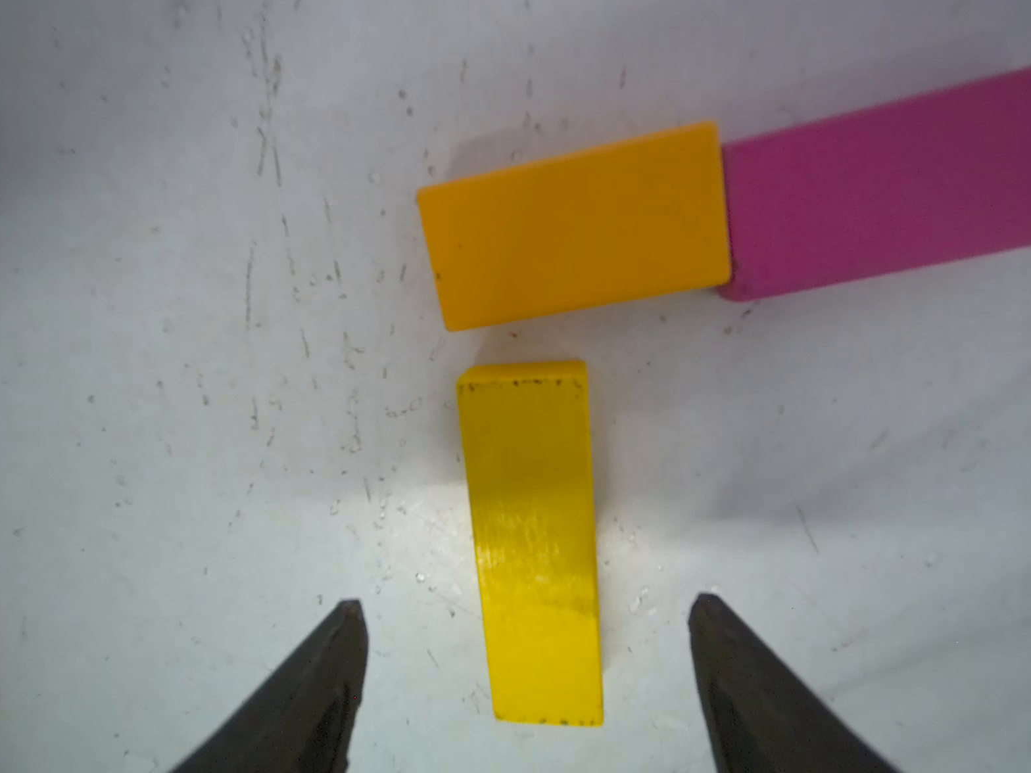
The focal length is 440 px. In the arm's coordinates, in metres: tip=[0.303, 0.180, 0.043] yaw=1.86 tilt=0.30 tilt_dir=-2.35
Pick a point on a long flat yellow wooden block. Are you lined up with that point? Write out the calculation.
Long flat yellow wooden block: at (532, 543)
Where the gripper would land: (535, 578)
Gap right in the image ≈ -0.001 m
Gap up in the image ≈ 0.010 m
Image right, in the arm's axes = (cos(yaw), sin(yaw)) = (cos(1.86), sin(1.86)) = (-0.285, 0.958)
Image up, in the arm's axes = (-sin(yaw), cos(yaw)) = (-0.958, -0.285)
Move = gap right × image right + gap up × image up = -0.001 × (-0.285, 0.958) + 0.010 × (-0.958, -0.285) = (-0.009, -0.004) m
Target = tip + move = (0.303, 0.180) + (-0.009, -0.004) = (0.294, 0.176) m
Length of the move = √((-0.009)² + (-0.004)²) = 0.010 m
Lined up (within 0.02 m)? 0.010 < 0.02, so yes
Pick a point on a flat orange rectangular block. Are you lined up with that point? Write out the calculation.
Flat orange rectangular block: at (575, 227)
Where the gripper would land: (535, 578)
Gap right in the image ≈ 0.008 m
Gap up in the image ≈ 0.078 m
Image right, in the arm's axes = (cos(yaw), sin(yaw)) = (cos(1.86), sin(1.86)) = (-0.285, 0.958)
Image up, in the arm's axes = (-sin(yaw), cos(yaw)) = (-0.958, -0.285)
Move = gap right × image right + gap up × image up = 0.008 × (-0.285, 0.958) + 0.078 × (-0.958, -0.285) = (-0.077, -0.015) m
Target = tip + move = (0.303, 0.180) + (-0.077, -0.015) = (0.226, 0.165) m
Length of the move = √((-0.077)² + (-0.015)²) = 0.078 m
Lined up (within 0.02 m)? 0.078 ≥ 0.02, so no
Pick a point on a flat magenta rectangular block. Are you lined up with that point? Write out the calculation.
Flat magenta rectangular block: at (904, 179)
Where the gripper would land: (535, 578)
Gap right in the image ≈ 0.067 m
Gap up in the image ≈ 0.085 m
Image right, in the arm's axes = (cos(yaw), sin(yaw)) = (cos(1.86), sin(1.86)) = (-0.285, 0.958)
Image up, in the arm's axes = (-sin(yaw), cos(yaw)) = (-0.958, -0.285)
Move = gap right × image right + gap up × image up = 0.067 × (-0.285, 0.958) + 0.085 × (-0.958, -0.285) = (-0.101, 0.040) m
Target = tip + move = (0.303, 0.180) + (-0.101, 0.040) = (0.202, 0.220) m
Length of the move = √((-0.101)² + 0.040²) = 0.109 m
Lined up (within 0.02 m)? 0.109 ≥ 0.02, so no
